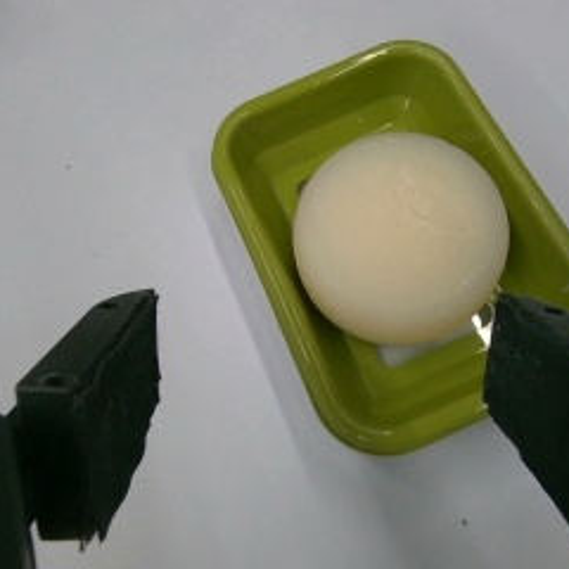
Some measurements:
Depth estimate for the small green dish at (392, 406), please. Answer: It's about 6.5 inches away.
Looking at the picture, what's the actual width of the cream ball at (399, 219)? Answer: roughly 2.5 inches
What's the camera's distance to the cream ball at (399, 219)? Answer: Estimated at 5.9 inches.
